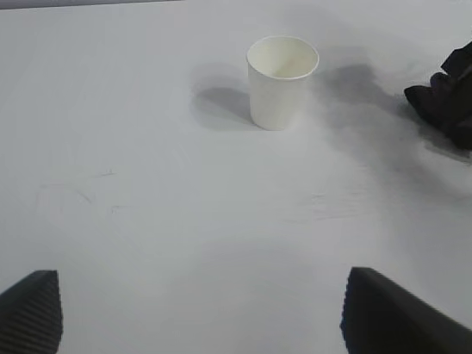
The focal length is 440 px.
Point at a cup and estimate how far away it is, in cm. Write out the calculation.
Pixel: (281, 60)
Edge pixels: (255, 123), (291, 36)
Size in the image = √((291 − 255)² + (123 − 36)²) = 94 px
Real size ≈ 9.8 cm
Depth = focal length × real size ÷ size in the image = 440 × 9.8 ÷ 94 = 45.9 cm
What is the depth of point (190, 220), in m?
0.438
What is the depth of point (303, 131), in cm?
50.4
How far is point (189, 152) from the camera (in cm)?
48.8
